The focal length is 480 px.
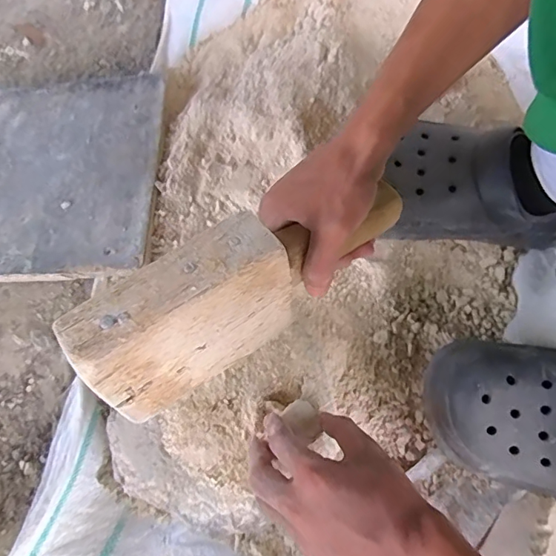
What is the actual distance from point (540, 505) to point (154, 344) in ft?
1.02

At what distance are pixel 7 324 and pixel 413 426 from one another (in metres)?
0.43

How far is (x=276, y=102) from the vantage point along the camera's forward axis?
1.664 feet

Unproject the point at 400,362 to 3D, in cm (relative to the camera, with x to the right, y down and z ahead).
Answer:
(11.7, 8.0, 46.3)

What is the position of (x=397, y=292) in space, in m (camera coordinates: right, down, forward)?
(0.118, 0.014, 0.477)

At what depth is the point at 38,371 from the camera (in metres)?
0.50

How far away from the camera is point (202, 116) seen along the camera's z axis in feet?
1.74

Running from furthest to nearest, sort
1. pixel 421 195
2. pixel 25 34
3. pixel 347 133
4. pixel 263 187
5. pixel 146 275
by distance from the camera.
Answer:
pixel 25 34 > pixel 263 187 > pixel 421 195 > pixel 347 133 > pixel 146 275

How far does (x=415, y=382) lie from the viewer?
0.46 m

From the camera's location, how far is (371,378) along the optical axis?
45.7cm

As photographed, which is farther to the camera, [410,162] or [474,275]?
[474,275]

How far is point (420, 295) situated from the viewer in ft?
1.61

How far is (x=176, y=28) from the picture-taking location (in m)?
0.62

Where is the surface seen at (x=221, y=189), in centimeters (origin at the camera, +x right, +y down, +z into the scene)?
(-6.0, -9.3, 51.1)

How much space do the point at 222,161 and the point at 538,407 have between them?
1.223ft

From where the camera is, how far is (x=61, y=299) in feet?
1.74

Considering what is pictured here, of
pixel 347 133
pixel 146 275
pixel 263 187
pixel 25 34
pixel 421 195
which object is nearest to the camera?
pixel 146 275

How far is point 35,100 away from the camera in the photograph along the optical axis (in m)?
0.57

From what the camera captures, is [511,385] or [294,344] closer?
[511,385]

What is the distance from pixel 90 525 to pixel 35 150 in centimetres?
40.0

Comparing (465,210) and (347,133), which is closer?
(347,133)

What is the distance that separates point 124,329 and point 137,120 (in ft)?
1.13

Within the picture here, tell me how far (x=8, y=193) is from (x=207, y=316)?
37.2 cm
